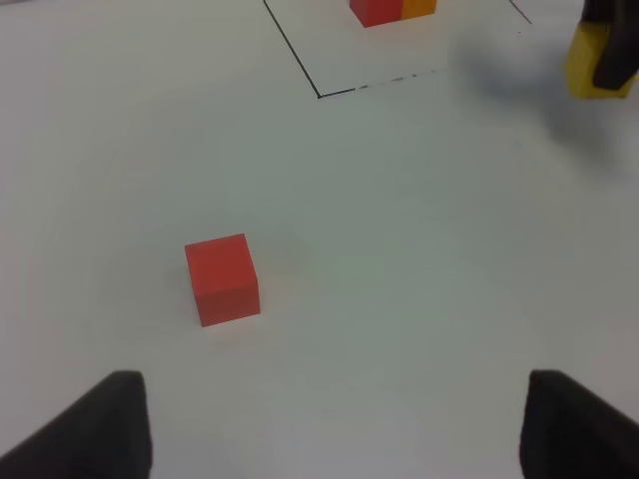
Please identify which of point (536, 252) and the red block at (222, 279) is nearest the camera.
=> The red block at (222, 279)
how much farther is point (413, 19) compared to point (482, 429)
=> 25.1 cm
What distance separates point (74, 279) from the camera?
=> 42.3 cm
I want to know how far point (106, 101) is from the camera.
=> 53.3 cm
